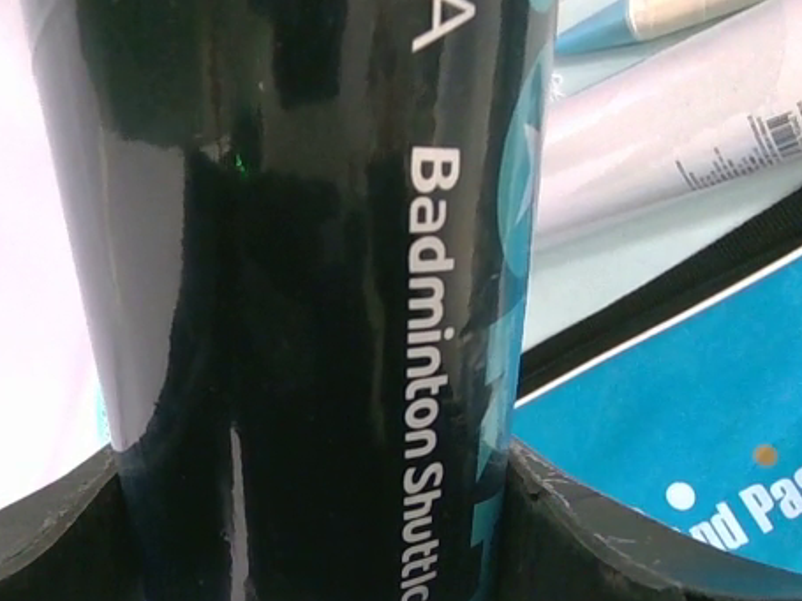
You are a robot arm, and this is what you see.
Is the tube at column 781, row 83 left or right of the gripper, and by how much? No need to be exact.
Right: 0.17 meters
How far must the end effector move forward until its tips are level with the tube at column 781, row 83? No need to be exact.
Approx. 0.16 meters
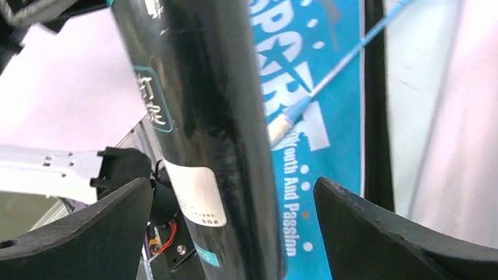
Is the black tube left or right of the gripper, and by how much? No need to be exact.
Left: 0.02 meters
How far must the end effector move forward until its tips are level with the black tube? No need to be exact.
Approx. 0.05 meters
